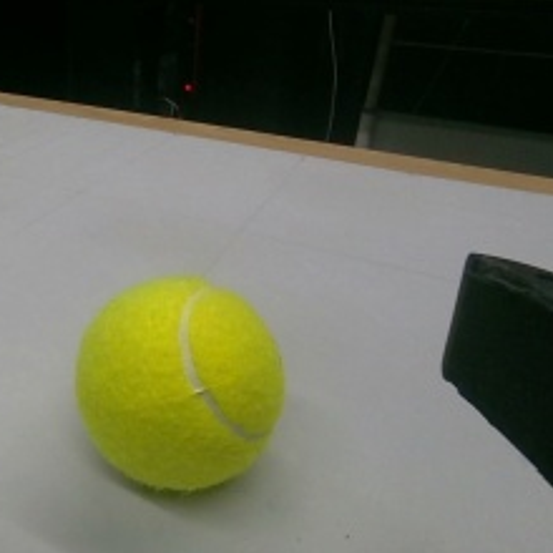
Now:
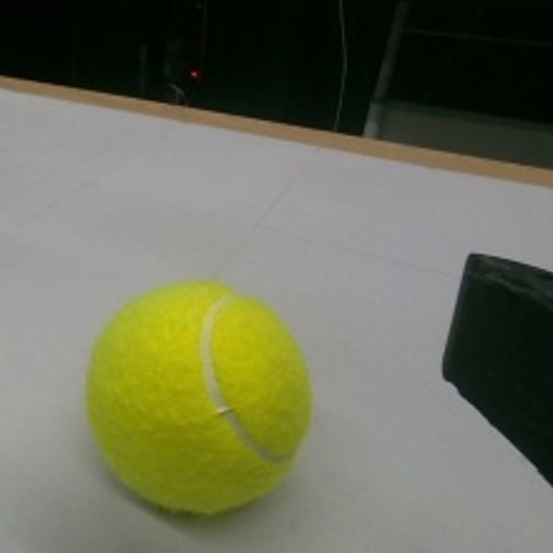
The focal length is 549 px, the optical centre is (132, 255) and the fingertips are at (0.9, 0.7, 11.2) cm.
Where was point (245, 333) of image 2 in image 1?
[220, 321]
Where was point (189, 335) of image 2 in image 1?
[169, 323]
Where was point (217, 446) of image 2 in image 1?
[195, 423]
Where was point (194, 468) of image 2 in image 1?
[174, 445]
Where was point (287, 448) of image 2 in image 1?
[261, 427]
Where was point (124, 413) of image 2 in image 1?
[109, 396]
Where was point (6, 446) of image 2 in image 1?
[1, 437]
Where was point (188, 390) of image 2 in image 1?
[167, 373]
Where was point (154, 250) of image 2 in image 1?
[144, 254]
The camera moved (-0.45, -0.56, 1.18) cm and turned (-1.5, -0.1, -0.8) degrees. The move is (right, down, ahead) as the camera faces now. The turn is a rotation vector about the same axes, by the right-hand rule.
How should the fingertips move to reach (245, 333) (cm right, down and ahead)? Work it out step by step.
In image 1: (220, 321)
Lens distortion: small
Without the rotation = (220, 321) rotated by (1.5, 0.1, 0.8) degrees = (220, 308)
Disparity in x = 220 − 245 = -25 px
Pixels from centre = 220 − 132 = 88 px
Depth = (focal length × move right − pixels from centre × move ahead) ÷ disparity = (549 × (-0.45) − 88 × 1.18) ÷ (-25) = (-247.05 − 103.84) ÷ (-25) = -350.89 ÷ (-25) = 14.0 cm
Right of the camera = (x − centre x) × depth ÷ focal length = (245 − 132) × 14.0 ÷ 549 = 2.9 cm
Down from the camera = (y − centre y) × depth ÷ focal length = (333 − 255) × 14.0 ÷ 549 = 2.0 cm
From the fingertips = (right, down, depth) − fingertips = (2.9, 2.0, 14.0) − (0.9, 0.7, 11.2) = (2.0, 1.3, 2.8) cm
Between the fingers? no
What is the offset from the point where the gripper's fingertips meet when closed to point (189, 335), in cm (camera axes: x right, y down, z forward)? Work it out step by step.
In image 1: (169, 323)
Lens distortion: small
Without the rotation = (169, 323) rotated by (1.5, 0.1, 0.8) degrees = (169, 309)
Disparity in y = 309 − 335 = -26 px
Pixels from centre = 309 − 255 = 54 px
Depth = (focal length × move down − pixels from centre × move ahead) ÷ disparity = (549 × (-0.56) − 54 × 1.18) ÷ (-26) = (-307.44 − 63.72) ÷ (-26) = -371.16 ÷ (-26) = 14.3 cm
Right of the camera = (x − centre x) × depth ÷ focal length = (189 − 132) × 14.3 ÷ 549 = 1.5 cm
Down from the camera = (y − centre y) × depth ÷ focal length = (335 − 255) × 14.3 ÷ 549 = 2.1 cm
From the fingertips = (right, down, depth) − fingertips = (1.5, 2.1, 14.3) − (0.9, 0.7, 11.2) = (0.6, 1.4, 3.1) cm
Between the fingers? no
